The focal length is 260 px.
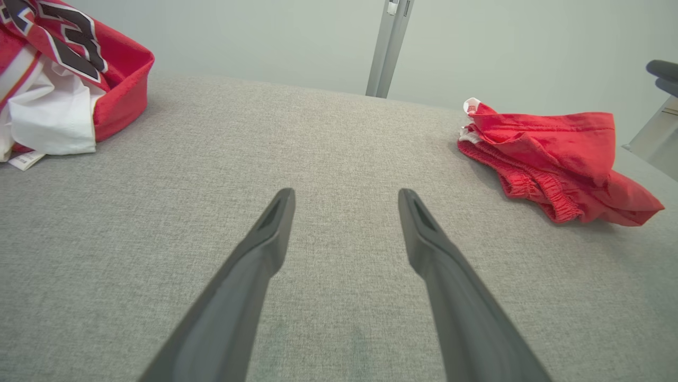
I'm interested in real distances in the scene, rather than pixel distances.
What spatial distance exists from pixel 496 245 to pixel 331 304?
14.3 centimetres

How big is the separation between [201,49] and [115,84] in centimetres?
46.7

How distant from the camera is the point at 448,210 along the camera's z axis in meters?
0.227

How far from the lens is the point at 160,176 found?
0.674ft

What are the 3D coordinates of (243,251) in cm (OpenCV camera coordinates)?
(-2.8, 2.0, 7.6)

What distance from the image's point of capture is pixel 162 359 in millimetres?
51

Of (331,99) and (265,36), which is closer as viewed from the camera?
(331,99)

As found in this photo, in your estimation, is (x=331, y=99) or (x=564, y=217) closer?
(x=564, y=217)

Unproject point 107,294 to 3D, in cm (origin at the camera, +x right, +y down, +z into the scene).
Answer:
(-13.0, 6.3, 14.0)

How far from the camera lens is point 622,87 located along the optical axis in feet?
2.334

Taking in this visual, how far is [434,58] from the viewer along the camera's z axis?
68.0 centimetres

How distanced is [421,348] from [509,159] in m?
0.211

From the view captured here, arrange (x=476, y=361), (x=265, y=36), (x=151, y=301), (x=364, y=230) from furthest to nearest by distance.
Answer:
(x=265, y=36) → (x=364, y=230) → (x=151, y=301) → (x=476, y=361)

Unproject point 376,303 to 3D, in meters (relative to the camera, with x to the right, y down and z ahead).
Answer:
(0.025, 0.076, 0.161)

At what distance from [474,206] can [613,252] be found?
133 mm

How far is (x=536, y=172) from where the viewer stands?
248mm

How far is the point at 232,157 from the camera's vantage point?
234 millimetres

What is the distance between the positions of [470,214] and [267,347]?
0.626ft

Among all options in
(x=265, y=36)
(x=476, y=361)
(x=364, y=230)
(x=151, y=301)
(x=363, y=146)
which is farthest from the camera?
(x=265, y=36)

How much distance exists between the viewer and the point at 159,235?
0.169 meters

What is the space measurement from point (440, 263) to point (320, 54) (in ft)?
2.278

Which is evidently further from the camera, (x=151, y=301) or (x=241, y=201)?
(x=241, y=201)

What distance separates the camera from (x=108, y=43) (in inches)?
8.82
